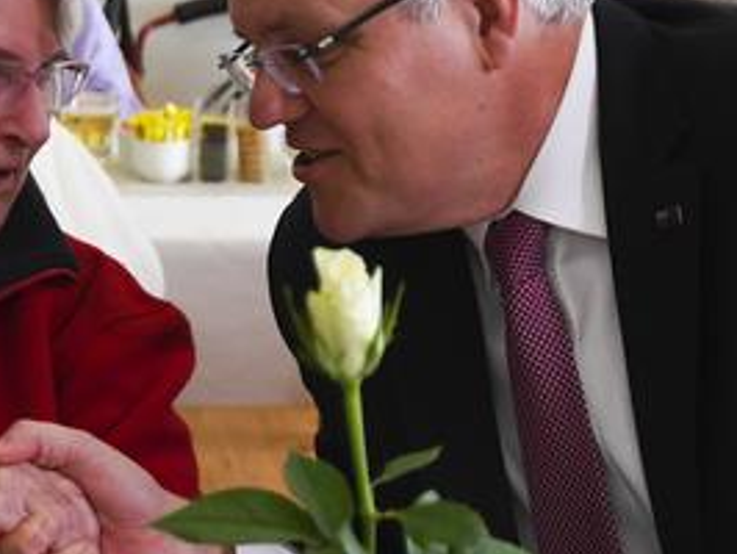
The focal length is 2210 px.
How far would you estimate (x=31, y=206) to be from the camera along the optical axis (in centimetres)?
184

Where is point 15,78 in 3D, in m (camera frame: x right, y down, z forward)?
(-0.29, -0.16, 1.81)

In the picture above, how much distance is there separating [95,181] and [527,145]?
1.31 m

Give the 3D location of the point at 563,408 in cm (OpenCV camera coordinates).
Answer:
(15, 10, 169)

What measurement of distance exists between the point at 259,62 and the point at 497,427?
0.34 metres

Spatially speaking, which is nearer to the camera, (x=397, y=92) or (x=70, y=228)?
(x=397, y=92)

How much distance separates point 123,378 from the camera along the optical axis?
5.85ft

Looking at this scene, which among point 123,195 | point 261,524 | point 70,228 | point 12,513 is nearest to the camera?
point 261,524

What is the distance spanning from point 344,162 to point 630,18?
28cm

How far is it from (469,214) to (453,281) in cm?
7

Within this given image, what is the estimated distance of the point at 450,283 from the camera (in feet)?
5.80

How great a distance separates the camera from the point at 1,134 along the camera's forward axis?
1.81 meters

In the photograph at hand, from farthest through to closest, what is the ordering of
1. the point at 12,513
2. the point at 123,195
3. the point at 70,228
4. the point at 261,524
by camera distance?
1. the point at 123,195
2. the point at 70,228
3. the point at 12,513
4. the point at 261,524

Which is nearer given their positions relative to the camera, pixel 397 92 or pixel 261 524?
pixel 261 524

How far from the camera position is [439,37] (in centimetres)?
166

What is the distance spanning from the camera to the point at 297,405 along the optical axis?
3313 millimetres

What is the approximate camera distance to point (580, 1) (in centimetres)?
173

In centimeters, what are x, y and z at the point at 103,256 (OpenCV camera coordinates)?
(-22, -2, 187)

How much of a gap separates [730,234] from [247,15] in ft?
1.29

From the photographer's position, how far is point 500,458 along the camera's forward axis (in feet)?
5.68

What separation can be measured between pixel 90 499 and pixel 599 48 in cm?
54

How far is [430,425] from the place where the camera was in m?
1.74

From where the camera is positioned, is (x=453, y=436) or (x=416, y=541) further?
(x=453, y=436)
